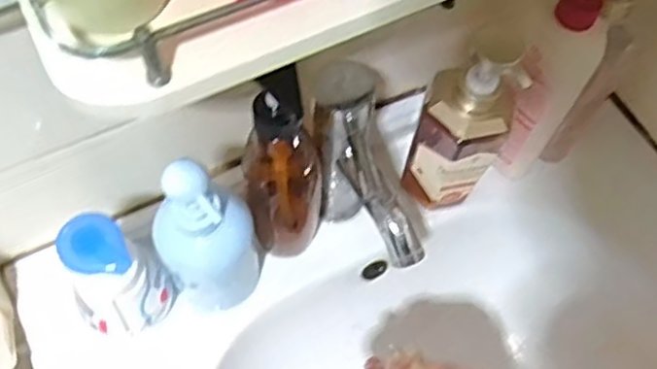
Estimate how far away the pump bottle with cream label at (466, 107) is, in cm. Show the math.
Opposite edges: (507, 27), (427, 208)
Actual size: about 16.7 cm
Size in pixels = sqrt((507 - 427)^2 + (208 - 27)^2) = 198 px
Focal length: about 680 px
Depth = focal length * actual size / size in pixels = 680 * 16.7 / 198 = 57.4 cm
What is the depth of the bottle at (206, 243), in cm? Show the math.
Opposite edges: (163, 171), (247, 298)
Actual size: about 12.0 cm
Size in pixels = sqrt((247 - 163)^2 + (298 - 171)^2) = 152 px
Depth = focal length * actual size / size in pixels = 680 * 12.0 / 152 = 53.7 cm
